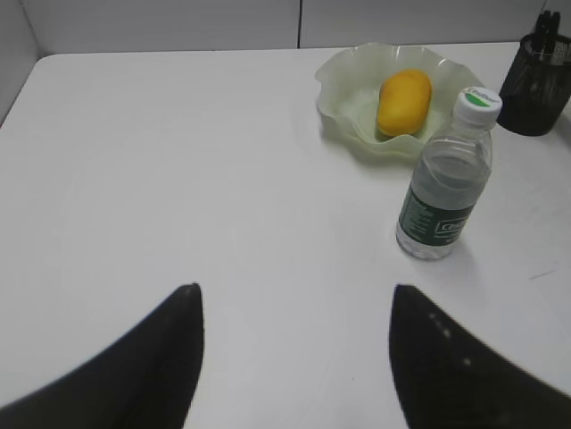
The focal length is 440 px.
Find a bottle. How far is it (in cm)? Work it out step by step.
Position in the image: (446, 188)
Edges: (418, 158), (484, 187)
Apparent size = sqrt((484 - 418)**2 + (187 - 158)**2) = 72 px
Actual size ~ 5.8 cm
Distance = focal length * actual size / apparent size = 440 * 5.8 / 72 = 35.4 cm
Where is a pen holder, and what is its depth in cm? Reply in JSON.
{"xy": [535, 75], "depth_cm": 51.9}
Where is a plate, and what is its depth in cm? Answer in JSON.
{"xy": [343, 80], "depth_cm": 59.1}
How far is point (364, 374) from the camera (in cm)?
35.1
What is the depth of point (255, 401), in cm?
33.5
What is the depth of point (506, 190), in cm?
49.8
